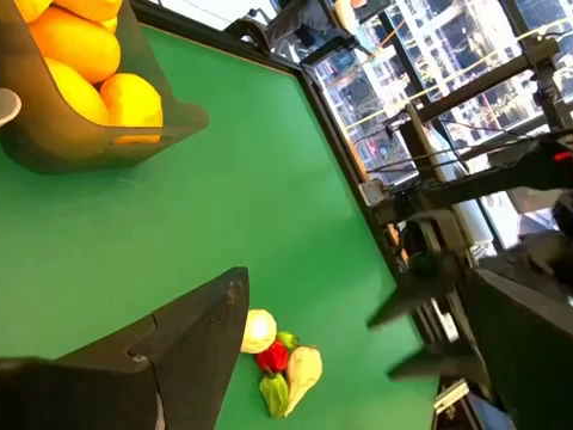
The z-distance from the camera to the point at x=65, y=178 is 30.4 centimeters.
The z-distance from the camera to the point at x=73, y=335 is 26.2 centimeters.
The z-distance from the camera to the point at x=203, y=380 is 7.8 centimeters.
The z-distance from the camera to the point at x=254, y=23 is 65.9 centimeters.
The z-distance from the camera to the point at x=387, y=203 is 80.4 centimeters.
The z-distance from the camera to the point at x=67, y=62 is 29.0 centimeters.
